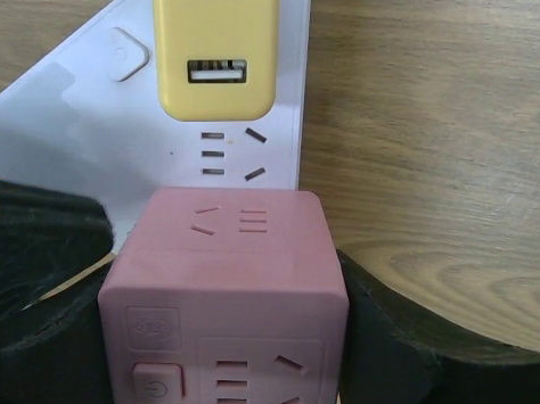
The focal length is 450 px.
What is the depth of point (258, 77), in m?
0.095
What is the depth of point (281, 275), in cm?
10.6
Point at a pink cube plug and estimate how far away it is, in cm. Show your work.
Location: (222, 291)
Endpoints: (102, 321), (346, 327)
Apparent size = √((346 − 102)² + (327 − 321)²) = 244 px
Physical size ≈ 5.7 cm
Depth = focal length × physical size ÷ apparent size = 450 × 5.7 ÷ 244 = 10.5 cm
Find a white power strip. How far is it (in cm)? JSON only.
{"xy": [51, 121], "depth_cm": 15.2}
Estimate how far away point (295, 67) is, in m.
0.142
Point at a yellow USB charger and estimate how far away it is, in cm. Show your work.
Location: (213, 24)
Endpoints: (154, 24), (278, 24)
Apparent size = 278 − 154 = 124 px
Physical size ≈ 2.5 cm
Depth = focal length × physical size ÷ apparent size = 450 × 2.5 ÷ 124 = 9.1 cm
